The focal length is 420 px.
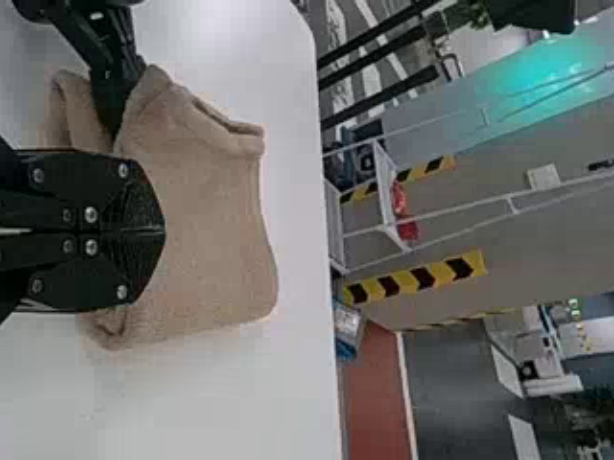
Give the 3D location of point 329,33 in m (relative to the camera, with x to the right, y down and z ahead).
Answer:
(0.202, -1.806, 3.805)

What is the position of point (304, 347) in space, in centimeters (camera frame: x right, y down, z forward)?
(-0.3, 13.5, 47.7)

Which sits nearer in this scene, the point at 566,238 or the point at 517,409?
the point at 566,238

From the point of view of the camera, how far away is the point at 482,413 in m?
4.494

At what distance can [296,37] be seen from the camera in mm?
742

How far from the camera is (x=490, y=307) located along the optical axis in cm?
246.7

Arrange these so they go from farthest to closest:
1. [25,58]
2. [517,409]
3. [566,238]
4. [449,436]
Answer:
[517,409] > [449,436] > [566,238] > [25,58]

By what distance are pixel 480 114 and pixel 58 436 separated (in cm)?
245.7

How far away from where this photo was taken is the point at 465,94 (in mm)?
2450

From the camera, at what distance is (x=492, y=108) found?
227.4cm

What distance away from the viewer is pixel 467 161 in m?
2.243

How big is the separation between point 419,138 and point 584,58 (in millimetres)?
900

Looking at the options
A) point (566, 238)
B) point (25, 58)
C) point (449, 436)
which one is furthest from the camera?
point (449, 436)

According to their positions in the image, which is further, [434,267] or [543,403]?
[543,403]

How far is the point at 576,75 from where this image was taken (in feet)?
6.524

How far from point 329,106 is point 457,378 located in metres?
2.875

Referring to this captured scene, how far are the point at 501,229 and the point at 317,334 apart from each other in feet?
5.709

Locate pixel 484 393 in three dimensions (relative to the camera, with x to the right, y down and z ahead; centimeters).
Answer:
(205.3, 189.9, 481.5)

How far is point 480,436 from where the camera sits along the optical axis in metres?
4.168

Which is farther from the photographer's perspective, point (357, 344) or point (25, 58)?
point (357, 344)

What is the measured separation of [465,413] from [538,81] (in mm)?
3071

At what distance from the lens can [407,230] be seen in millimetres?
2024

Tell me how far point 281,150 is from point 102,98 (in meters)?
0.288
